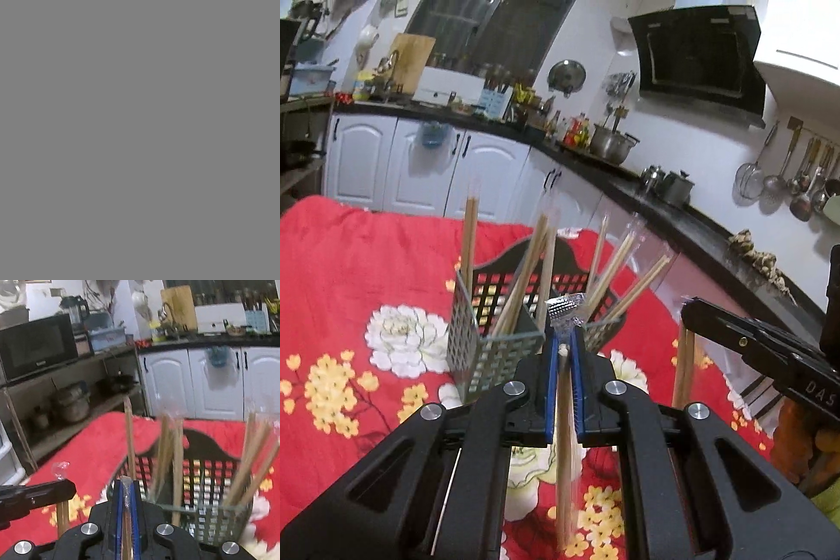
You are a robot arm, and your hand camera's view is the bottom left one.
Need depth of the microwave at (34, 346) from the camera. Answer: Roughly 0.880 metres from the viewpoint.
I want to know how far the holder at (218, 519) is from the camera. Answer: Roughly 0.213 metres.
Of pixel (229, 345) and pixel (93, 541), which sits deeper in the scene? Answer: Pixel (229, 345), by depth.
